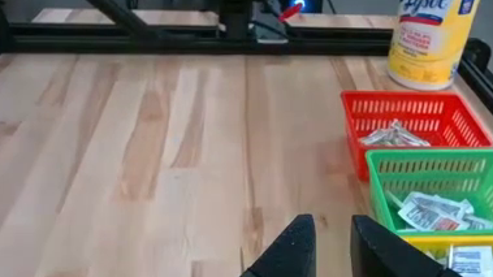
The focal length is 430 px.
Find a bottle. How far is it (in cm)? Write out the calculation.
Position in the image: (439, 4)
Edge pixels: (401, 0), (473, 16)
Span in pixels = √((473 - 401)² + (16 - 0)²) = 74 px
Real span ≈ 10.1 cm
Distance from the camera = focal length · real span / span in pixels = 430 · 10.1 / 74 = 58.7 cm
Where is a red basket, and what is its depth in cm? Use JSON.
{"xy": [436, 115], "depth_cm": 54.2}
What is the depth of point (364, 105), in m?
0.524
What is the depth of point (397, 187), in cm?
45.4
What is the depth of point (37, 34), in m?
0.659
